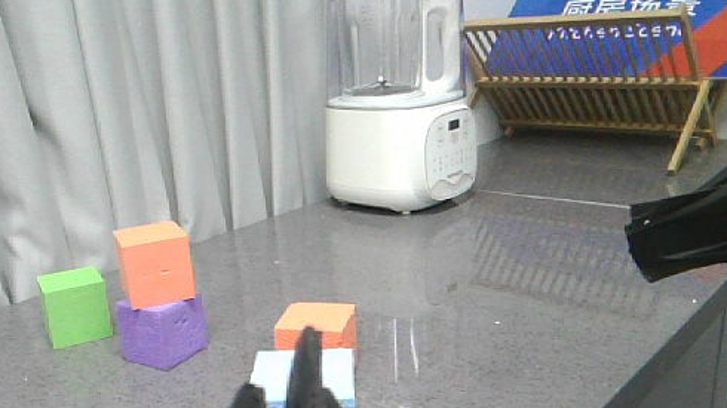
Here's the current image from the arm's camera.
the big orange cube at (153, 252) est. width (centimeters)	6.4
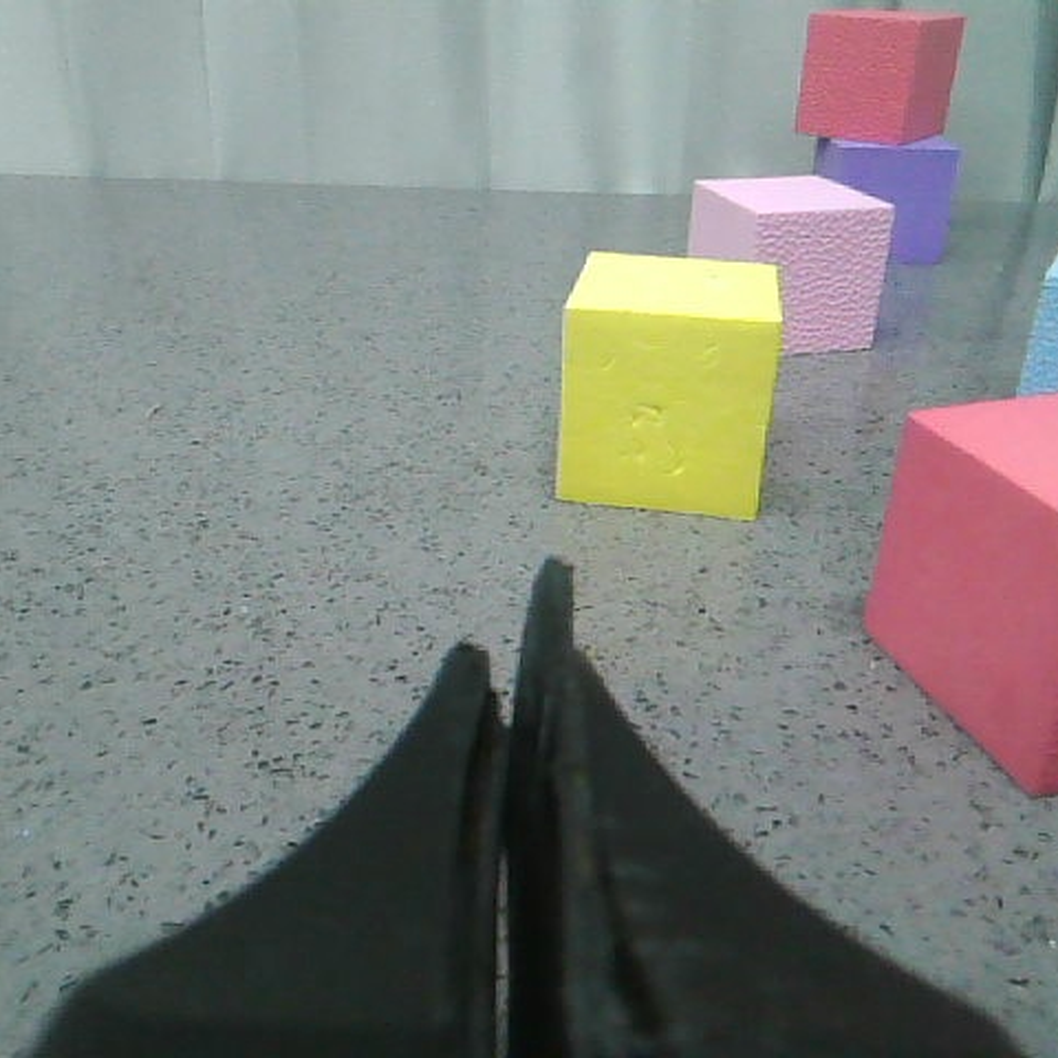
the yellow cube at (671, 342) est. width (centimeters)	5.9
